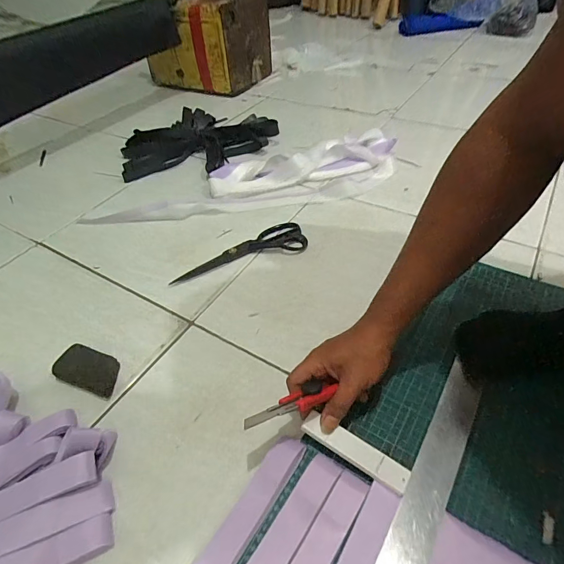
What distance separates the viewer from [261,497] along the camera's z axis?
0.363 metres

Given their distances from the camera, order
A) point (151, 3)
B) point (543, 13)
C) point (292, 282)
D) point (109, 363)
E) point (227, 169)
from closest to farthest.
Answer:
1. point (109, 363)
2. point (292, 282)
3. point (227, 169)
4. point (151, 3)
5. point (543, 13)

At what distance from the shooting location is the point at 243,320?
53.5 cm

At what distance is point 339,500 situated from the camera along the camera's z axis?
351 millimetres

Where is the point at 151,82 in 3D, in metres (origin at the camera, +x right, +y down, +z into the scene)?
(-0.442, -0.671, 1.253)

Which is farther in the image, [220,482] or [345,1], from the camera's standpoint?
[345,1]

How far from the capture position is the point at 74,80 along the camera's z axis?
3.050 ft

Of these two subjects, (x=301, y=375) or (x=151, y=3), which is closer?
(x=301, y=375)

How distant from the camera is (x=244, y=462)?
1.278 ft

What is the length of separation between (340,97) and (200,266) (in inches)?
37.20

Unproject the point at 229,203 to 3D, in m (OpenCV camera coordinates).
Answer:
(-0.105, -0.155, 0.732)

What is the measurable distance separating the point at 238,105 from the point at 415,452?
1.065 meters

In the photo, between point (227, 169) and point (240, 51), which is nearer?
point (227, 169)

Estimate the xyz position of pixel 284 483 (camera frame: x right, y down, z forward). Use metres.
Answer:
(0.003, 0.208, 0.369)

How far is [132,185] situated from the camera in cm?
80.7

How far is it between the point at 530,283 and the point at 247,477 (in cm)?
48.9

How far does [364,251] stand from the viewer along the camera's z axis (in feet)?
2.044

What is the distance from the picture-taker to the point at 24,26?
1820mm

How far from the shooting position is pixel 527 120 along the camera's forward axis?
31.1cm

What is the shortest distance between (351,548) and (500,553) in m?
0.131

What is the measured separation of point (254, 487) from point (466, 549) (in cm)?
20.3

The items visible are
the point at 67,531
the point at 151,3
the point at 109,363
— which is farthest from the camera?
the point at 151,3

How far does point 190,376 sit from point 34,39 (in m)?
0.838
